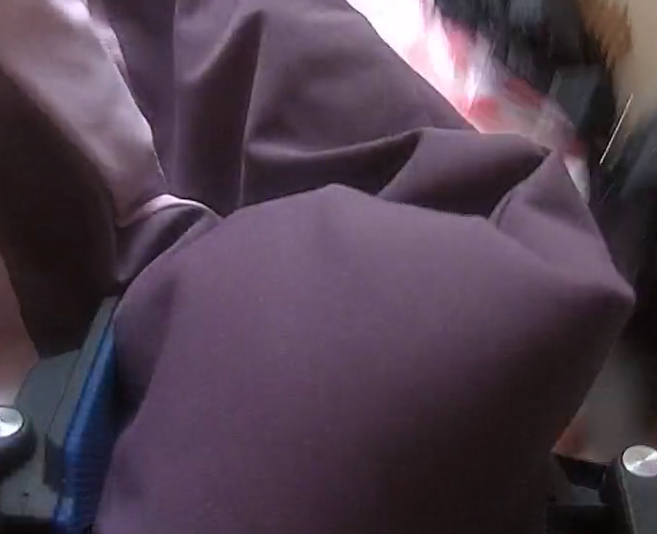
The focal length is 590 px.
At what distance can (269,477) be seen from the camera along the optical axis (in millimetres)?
70

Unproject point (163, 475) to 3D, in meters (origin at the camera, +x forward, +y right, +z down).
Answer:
(0.077, -0.022, 0.030)

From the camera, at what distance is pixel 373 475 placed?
0.224ft

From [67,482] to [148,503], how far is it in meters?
0.01

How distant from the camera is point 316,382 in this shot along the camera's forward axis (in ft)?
0.23

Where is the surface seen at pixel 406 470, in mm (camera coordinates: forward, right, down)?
(68, 10, 25)

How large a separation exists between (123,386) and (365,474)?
1.98 inches

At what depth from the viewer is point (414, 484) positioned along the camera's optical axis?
6.8cm

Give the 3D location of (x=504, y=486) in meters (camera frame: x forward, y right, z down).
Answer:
(0.071, 0.023, 0.029)

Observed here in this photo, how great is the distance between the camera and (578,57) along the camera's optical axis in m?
0.92

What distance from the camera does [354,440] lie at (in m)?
0.07

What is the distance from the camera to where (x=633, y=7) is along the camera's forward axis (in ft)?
3.91

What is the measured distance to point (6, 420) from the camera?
0.08 metres

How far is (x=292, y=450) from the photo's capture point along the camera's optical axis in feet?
0.23

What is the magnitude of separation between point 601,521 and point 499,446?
0.03 m
